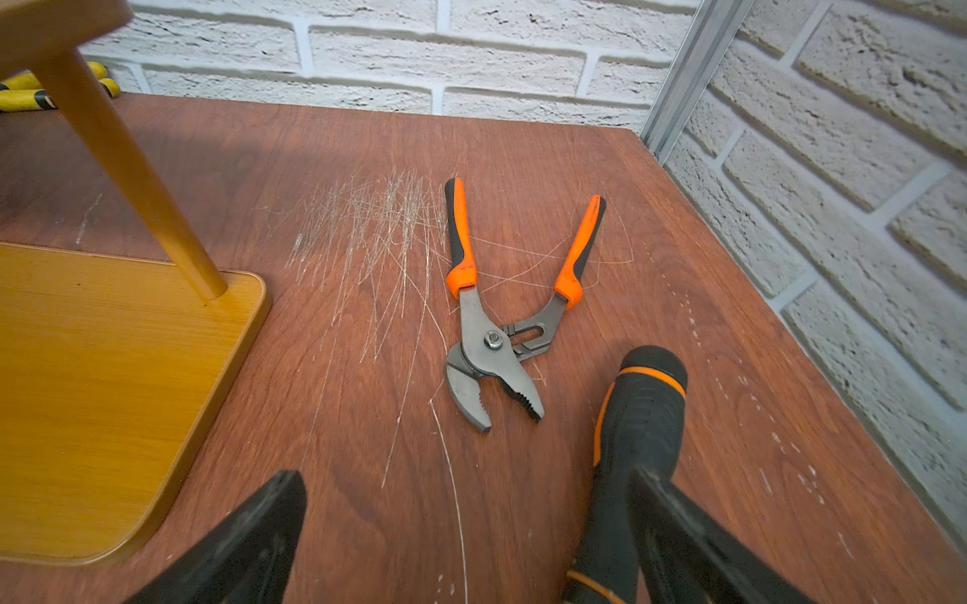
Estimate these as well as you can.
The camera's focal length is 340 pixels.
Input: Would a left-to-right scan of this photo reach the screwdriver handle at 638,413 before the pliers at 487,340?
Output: no
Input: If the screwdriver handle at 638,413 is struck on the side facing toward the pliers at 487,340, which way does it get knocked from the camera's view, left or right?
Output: right
